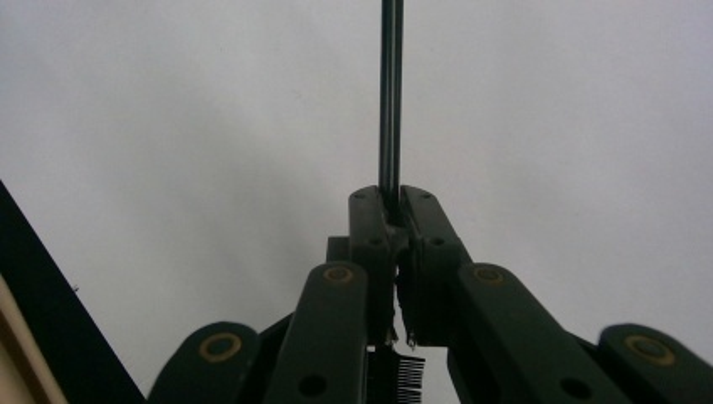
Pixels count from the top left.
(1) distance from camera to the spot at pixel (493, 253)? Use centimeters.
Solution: 19.0 cm
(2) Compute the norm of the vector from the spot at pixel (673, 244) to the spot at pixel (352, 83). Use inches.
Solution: 7.2 in
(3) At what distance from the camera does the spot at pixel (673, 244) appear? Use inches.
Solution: 7.2 in
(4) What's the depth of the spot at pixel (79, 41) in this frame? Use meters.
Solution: 0.204 m
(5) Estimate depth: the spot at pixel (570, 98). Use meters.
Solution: 0.186 m
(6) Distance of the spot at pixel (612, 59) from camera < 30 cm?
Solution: yes
